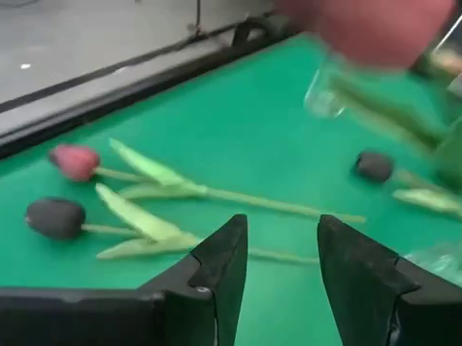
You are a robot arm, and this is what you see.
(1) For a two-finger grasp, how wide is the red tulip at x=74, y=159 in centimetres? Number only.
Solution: 4.2
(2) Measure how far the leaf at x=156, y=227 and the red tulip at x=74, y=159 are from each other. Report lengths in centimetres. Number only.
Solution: 10.7
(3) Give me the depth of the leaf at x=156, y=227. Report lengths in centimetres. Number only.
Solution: 27.8
